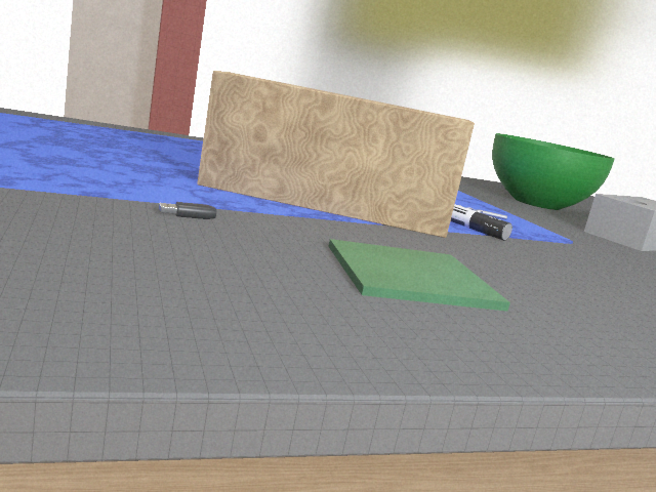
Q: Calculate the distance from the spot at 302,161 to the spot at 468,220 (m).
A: 0.180m
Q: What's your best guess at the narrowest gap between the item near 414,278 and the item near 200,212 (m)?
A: 0.089m
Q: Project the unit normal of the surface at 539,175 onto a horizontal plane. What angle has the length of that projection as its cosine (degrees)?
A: 22 deg
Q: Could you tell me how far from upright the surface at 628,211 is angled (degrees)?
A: 0 deg
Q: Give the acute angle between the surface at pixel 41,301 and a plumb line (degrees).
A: 90 deg
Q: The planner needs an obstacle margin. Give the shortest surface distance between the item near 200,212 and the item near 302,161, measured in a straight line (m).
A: 0.098m
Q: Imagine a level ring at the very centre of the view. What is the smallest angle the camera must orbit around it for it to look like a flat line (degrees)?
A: 15 deg
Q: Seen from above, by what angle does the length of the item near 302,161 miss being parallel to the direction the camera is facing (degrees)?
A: 86 deg
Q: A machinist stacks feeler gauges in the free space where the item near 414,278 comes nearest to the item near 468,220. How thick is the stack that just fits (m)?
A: 0.130m
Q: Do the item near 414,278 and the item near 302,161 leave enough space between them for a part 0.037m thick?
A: Yep
